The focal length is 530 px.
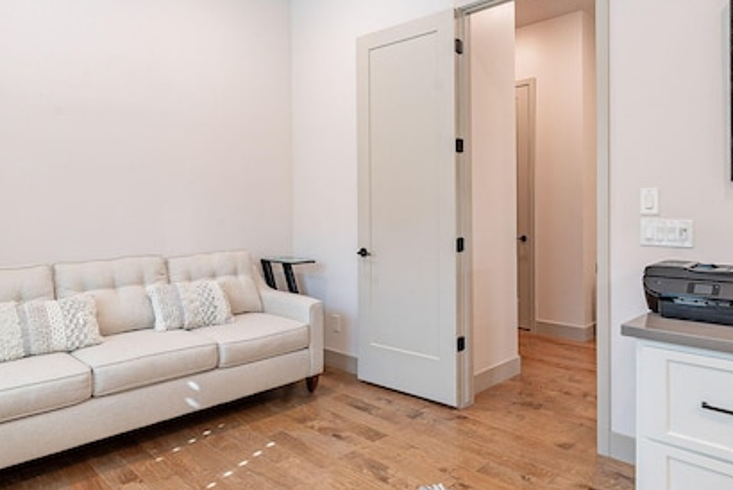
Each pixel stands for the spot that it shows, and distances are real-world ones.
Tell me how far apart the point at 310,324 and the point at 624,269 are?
6.19 ft

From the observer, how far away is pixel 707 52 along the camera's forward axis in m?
2.20

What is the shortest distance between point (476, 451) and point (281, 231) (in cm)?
232

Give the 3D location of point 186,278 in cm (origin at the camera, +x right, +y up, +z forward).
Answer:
(-121, -21, 362)

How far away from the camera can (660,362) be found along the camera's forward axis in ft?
6.21

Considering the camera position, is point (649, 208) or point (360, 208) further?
point (360, 208)

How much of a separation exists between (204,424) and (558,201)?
11.6ft

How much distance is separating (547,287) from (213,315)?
3129 millimetres

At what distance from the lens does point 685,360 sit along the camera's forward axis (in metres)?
1.84

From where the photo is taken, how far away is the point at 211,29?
3803mm

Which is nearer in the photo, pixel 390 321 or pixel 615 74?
pixel 615 74

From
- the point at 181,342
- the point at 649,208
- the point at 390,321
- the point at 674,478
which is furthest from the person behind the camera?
the point at 390,321

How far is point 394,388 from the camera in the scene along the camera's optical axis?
361 cm

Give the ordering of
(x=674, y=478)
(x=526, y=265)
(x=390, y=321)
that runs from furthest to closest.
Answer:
1. (x=526, y=265)
2. (x=390, y=321)
3. (x=674, y=478)

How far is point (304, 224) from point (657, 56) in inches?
109

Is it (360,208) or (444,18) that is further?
(360,208)

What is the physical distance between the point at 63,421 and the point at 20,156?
60.7 inches

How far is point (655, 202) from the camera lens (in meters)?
2.40

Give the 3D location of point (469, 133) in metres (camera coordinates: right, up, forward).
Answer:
(0.64, 0.70, 3.26)

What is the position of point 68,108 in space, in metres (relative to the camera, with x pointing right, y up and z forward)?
(-1.82, 0.84, 3.19)

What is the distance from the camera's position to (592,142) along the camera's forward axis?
4831mm

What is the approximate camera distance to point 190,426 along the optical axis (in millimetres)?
3118

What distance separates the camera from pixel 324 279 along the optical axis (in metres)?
4.16
